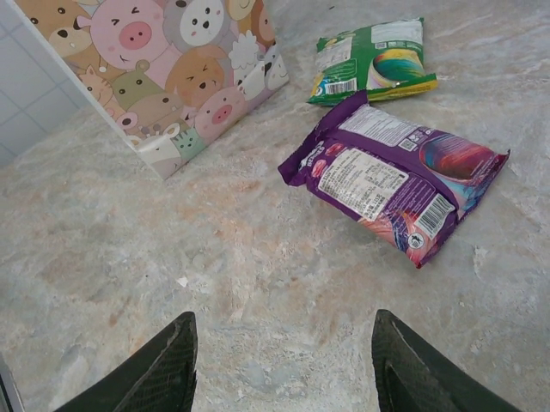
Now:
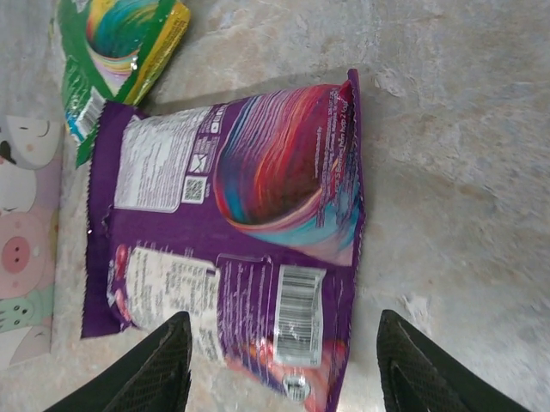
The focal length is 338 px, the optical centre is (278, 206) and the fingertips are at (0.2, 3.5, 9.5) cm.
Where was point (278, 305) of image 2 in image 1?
[429, 205]
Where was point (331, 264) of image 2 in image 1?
[457, 209]
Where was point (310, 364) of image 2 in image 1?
[429, 236]
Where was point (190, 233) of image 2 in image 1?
[396, 158]
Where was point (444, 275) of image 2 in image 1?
[501, 245]
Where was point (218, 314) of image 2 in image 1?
[395, 192]
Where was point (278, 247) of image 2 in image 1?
[443, 185]
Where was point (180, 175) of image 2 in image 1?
[401, 136]
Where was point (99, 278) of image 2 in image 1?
[305, 151]
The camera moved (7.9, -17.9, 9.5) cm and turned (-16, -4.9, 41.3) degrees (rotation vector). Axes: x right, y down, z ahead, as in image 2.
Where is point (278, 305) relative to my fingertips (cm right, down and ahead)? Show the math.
In image 1: (429, 205)
Lens distortion: small
Without the rotation = (429, 205) rotated by (16, 4.9, -41.3) degrees = (399, -12)
Parallax in y = -12 - 305 = -317 px
Pixels from centre = -12 - 206 = -218 px
Depth = (focal length * move down - pixels from centre * move ahead) / parallax = (338 * (-17.9) - (-218) * 9.5) / (-317) = (-6050.2 - (-2071)) / (-317) = -3979.2 / (-317) = 12.6 cm
Right of the camera = (x - centre x) * depth / focal length = (278 - 278) * 12.6 / 338 = 0.0 cm
Down from the camera = (y - centre y) * depth / focal length = (305 - 206) * 12.6 / 338 = 3.7 cm
Offset = (right, down, depth) - fingertips = (0.0, 3.7, 12.6) - (0.2, 3.5, 9.5) = (-0.2, 0.2, 3.1) cm
Would closing now pinch that exact spot? no
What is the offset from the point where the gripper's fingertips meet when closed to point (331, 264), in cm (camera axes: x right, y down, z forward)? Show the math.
In image 1: (457, 209)
Lens distortion: small
Without the rotation = (457, 209) rotated by (16, 4.9, -41.3) degrees = (427, -32)
Parallax in y = -32 - 264 = -296 px
Pixels from centre = -32 - 206 = -238 px
Depth = (focal length * move down - pixels from centre * move ahead) / parallax = (338 * (-17.9) - (-238) * 9.5) / (-296) = (-6050.2 - (-2261)) / (-296) = -3789.2 / (-296) = 12.8 cm
Right of the camera = (x - centre x) * depth / focal length = (331 - 278) * 12.8 / 338 = 2.0 cm
Down from the camera = (y - centre y) * depth / focal length = (264 - 206) * 12.8 / 338 = 2.2 cm
Offset = (right, down, depth) - fingertips = (2.0, 2.2, 12.8) - (0.2, 3.5, 9.5) = (1.8, -1.3, 3.3) cm
Would closing now pinch that exact spot? no
